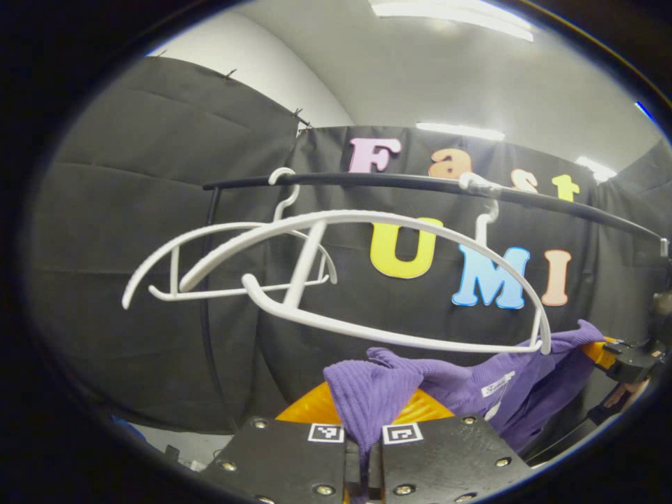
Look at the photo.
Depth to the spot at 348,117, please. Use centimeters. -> From the lens, the spot at 348,117 is about 245.9 cm away.
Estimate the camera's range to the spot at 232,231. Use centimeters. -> The spot at 232,231 sits 92.3 cm from the camera.
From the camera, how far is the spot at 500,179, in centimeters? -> From the lens, the spot at 500,179 is about 81.9 cm away.
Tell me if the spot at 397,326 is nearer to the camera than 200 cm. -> yes
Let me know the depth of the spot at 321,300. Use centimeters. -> By my estimate, the spot at 321,300 is 101.1 cm from the camera.
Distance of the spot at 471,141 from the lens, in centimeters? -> The spot at 471,141 sits 91.1 cm from the camera.
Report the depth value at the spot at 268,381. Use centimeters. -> From the viewpoint of this photo, the spot at 268,381 is 100.0 cm away.
